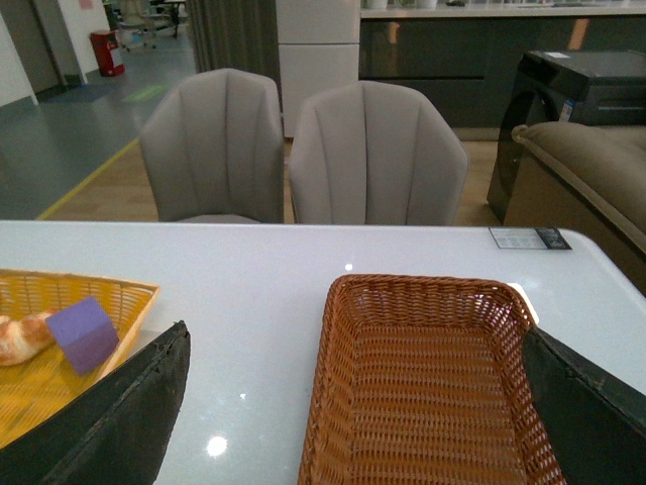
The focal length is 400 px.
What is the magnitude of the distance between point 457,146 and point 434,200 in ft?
0.474

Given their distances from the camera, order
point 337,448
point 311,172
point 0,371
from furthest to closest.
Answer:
point 311,172, point 0,371, point 337,448

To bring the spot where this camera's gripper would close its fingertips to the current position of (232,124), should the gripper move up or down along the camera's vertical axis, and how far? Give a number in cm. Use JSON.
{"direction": "up", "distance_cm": 36.0}

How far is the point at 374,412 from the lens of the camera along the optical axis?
1.460 feet

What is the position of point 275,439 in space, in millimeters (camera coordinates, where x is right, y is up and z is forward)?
(-51, -204, 426)

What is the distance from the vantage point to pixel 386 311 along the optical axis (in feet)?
1.822

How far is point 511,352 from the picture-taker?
495mm

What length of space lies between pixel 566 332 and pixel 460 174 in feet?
1.741

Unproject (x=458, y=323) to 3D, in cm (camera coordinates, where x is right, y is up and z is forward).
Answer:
(18.7, -10.5, 55.4)

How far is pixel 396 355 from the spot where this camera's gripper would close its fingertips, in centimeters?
43.5

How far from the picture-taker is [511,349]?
49.7cm

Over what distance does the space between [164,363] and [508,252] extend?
2.513ft

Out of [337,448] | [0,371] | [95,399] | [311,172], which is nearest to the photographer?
[95,399]

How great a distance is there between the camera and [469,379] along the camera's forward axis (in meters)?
0.481

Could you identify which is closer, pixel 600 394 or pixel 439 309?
pixel 600 394

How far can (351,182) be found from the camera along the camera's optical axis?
3.397 feet

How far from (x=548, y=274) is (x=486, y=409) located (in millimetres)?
344

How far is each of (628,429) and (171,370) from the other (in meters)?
0.088

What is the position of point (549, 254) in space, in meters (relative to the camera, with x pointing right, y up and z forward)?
(0.424, -0.012, 0.748)

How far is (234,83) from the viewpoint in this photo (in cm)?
107.9

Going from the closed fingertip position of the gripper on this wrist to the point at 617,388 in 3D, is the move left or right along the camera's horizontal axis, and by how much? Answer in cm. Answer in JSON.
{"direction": "right", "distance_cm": 4.8}

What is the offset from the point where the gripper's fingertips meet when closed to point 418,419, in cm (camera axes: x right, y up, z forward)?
(9.6, -16.6, 33.8)

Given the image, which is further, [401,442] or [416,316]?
[416,316]

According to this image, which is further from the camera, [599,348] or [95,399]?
[599,348]

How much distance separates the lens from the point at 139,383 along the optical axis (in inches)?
3.03

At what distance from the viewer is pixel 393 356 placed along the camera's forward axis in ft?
1.671

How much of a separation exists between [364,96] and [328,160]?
18.0cm
